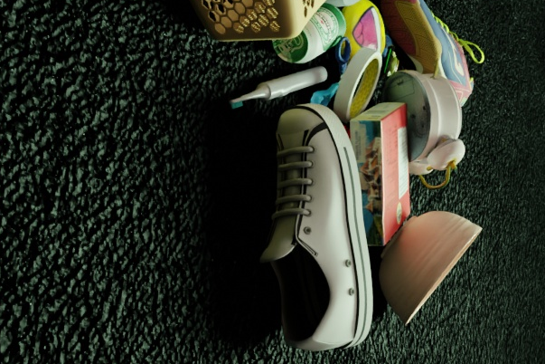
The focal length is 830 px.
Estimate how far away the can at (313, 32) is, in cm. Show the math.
Edge pixels: (281, 59), (343, 15)
True size parallel to the image plane ≈ 8.5 cm
Apparent size = √((343 - 281)² + (59 - 15)²) = 76 px
Depth = focal length · true size / apparent size = 830 · 8.5 / 76 = 92.8 cm
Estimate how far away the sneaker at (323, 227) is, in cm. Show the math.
Edge pixels: (296, 106), (326, 350)
True size parallel to the image plane ≈ 24.1 cm
Apparent size = √((326 - 296)² + (350 - 106)²) = 246 px
Depth = focal length · true size / apparent size = 830 · 24.1 / 246 = 81.3 cm
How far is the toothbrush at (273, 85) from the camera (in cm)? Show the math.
Edge pixels: (229, 102), (327, 72)
True size parallel to the image plane ≈ 10.8 cm
Apparent size = √((327 - 229)² + (102 - 72)²) = 102 px
Depth = focal length · true size / apparent size = 830 · 10.8 / 102 = 87.9 cm
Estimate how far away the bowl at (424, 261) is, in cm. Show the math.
Edge pixels: (467, 219), (393, 311)
True size parallel to the image plane ≈ 14.4 cm
Apparent size = √((467 - 393)² + (311 - 219)²) = 118 px
Depth = focal length · true size / apparent size = 830 · 14.4 / 118 = 101.3 cm
